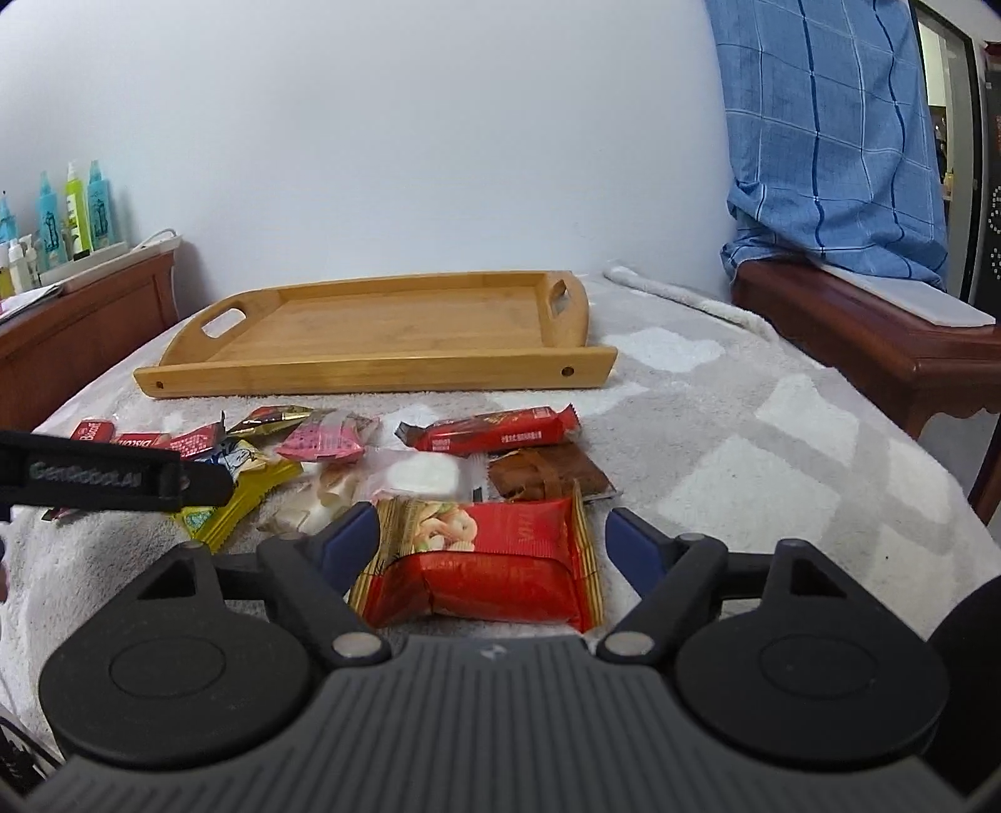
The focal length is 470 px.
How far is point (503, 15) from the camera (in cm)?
52.8
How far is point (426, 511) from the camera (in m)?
0.171
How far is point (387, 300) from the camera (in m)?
0.487
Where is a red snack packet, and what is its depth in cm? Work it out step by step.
Position in the image: (519, 427)
Opposite edges: (403, 442), (578, 422)
Size in pixels = √((578 - 403)² + (442 - 422)²) = 176 px
True size ≈ 9.0 cm
Depth = focal length · true size / size in pixels = 470 · 9.0 / 176 = 24.0 cm
